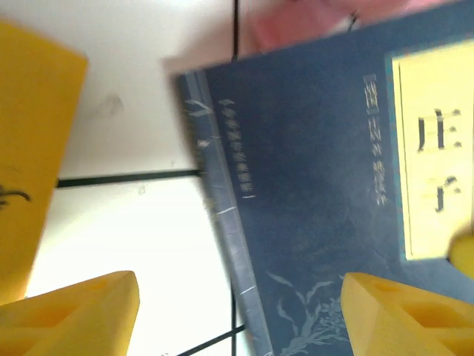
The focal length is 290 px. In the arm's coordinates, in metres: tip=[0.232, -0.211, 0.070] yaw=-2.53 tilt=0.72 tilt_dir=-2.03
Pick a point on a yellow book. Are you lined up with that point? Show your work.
Yellow book: at (41, 73)
Spot straight below the gripper: (162, 236)
Error right in the image ≈ -0.046 m
Error up in the image ≈ 0.069 m
Image right, in the arm's axes = (cos(yaw), sin(yaw)) = (cos(-2.53), sin(-2.53)) = (-0.819, -0.574)
Image up, in the arm's axes = (-sin(yaw), cos(yaw)) = (0.574, -0.819)
Move = error right · image right + error up · image up = -0.046 · (-0.819, -0.574) + 0.069 · (0.574, -0.819) = (0.077, -0.030) m
Goal = tip + move = (0.232, -0.211) + (0.077, -0.030) = (0.309, -0.241) m
Length of the move = √(0.077² + (-0.030)²) = 0.083 m
Lined up (within 0.02 m)? 0.083 ≥ 0.02, so no
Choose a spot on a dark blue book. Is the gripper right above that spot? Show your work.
Dark blue book: at (333, 141)
Spot straight below the gripper: (162, 236)
Error right in the image ≈ 0.058 m
Error up in the image ≈ 0.046 m
Image right, in the arm's axes = (cos(yaw), sin(yaw)) = (cos(-2.53), sin(-2.53)) = (-0.819, -0.574)
Image up, in the arm's axes = (-sin(yaw), cos(yaw)) = (0.574, -0.819)
Move = error right · image right + error up · image up = 0.058 · (-0.819, -0.574) + 0.046 · (0.574, -0.819) = (-0.021, -0.071) m
Goal = tip + move = (0.232, -0.211) + (-0.021, -0.071) = (0.211, -0.282) m
Length of the move = √((-0.021)² + (-0.071)²) = 0.074 m
Lined up (within 0.02 m)? 0.074 ≥ 0.02, so no
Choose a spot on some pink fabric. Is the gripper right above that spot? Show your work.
Pink fabric: at (295, 21)
Spot straight below the gripper: (162, 236)
Error right in the image ≈ 0.083 m
Error up in the image ≈ 0.115 m
Image right, in the arm's axes = (cos(yaw), sin(yaw)) = (cos(-2.53), sin(-2.53)) = (-0.819, -0.574)
Image up, in the arm's axes = (-sin(yaw), cos(yaw)) = (0.574, -0.819)
Move = error right · image right + error up · image up = 0.083 · (-0.819, -0.574) + 0.115 · (0.574, -0.819) = (-0.002, -0.142) m
Goal = tip + move = (0.232, -0.211) + (-0.002, -0.142) = (0.230, -0.353) m
Length of the move = √((-0.002)² + (-0.142)²) = 0.142 m
Lined up (within 0.02 m)? 0.142 ≥ 0.02, so no
